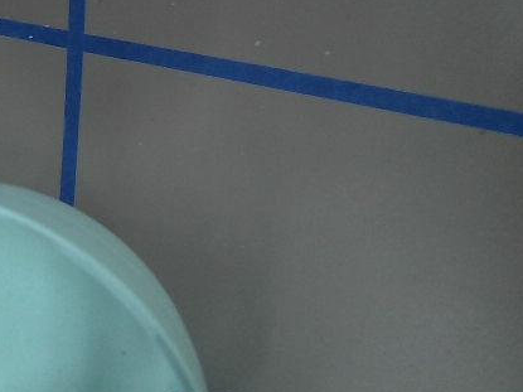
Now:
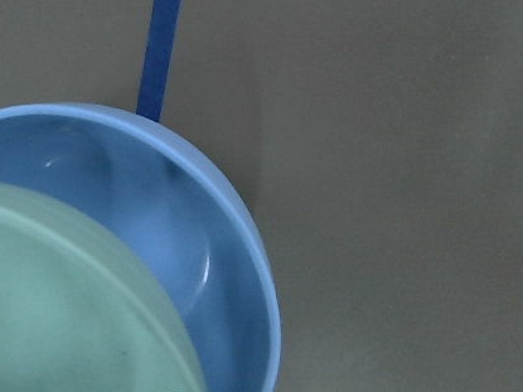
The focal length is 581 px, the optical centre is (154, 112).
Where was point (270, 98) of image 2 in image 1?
hidden
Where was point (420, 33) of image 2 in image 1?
[203, 228]
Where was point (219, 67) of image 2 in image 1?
hidden
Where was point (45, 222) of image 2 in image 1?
moved
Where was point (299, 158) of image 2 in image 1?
hidden
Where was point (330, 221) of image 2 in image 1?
hidden
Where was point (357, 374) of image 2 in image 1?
out of view
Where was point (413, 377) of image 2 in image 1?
out of view
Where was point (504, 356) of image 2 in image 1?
out of view
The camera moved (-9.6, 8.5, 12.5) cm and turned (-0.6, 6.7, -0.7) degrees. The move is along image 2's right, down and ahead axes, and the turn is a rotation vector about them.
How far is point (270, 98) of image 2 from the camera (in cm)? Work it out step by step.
Same point in image 1: hidden, so can't triangulate
Estimated depth ≈ 20.7 cm
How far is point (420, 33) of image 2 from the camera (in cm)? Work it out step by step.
Same point in image 1: (203, 228)
Lens distortion: small
Without the rotation = (203, 228) rotated by (0.6, -6.7, 0.7) degrees = (134, 222)
Shift in x = 134 − 420 = -286 px
Pixels from centre = 134 − 154 = -20 px
Depth = (focal length × move right − pixels from centre × move ahead) ÷ shift = (581 × (-9.6) − (-20) × 12.5) ÷ (-286) = (-5577.6 − (-250)) ÷ (-286) = -5327.6 ÷ (-286) = 18.6 cm
